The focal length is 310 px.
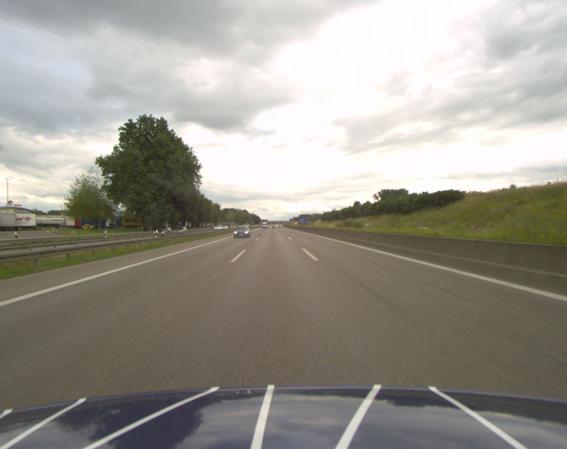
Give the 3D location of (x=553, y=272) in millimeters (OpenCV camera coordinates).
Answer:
(5875, 1050, 7143)

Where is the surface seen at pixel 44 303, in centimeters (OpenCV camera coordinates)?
(-548, 179, 692)

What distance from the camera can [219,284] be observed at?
8.88 m

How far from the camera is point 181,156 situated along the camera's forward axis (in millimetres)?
59501

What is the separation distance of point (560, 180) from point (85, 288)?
67547 millimetres

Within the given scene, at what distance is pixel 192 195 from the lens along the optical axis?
68.7 m

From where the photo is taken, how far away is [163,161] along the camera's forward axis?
59909 millimetres

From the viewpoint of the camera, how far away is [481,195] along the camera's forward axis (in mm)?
71309

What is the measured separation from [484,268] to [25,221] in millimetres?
89655

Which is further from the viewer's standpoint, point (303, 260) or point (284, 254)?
point (284, 254)

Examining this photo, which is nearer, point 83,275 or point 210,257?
point 83,275

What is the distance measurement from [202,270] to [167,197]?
53.5 m

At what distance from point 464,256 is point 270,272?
6.31m

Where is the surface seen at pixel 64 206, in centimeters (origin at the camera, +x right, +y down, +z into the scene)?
(-4029, -323, 5582)

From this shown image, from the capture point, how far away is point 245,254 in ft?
56.5

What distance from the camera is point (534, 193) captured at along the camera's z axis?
55727 mm

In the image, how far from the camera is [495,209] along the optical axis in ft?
198

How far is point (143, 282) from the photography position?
9.29m

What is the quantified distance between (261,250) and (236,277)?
973cm

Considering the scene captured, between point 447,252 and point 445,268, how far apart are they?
2.35 feet

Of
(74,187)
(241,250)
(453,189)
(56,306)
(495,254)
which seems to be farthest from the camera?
(453,189)

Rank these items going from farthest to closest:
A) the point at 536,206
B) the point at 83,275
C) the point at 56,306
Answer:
1. the point at 536,206
2. the point at 83,275
3. the point at 56,306

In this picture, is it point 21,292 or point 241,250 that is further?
point 241,250
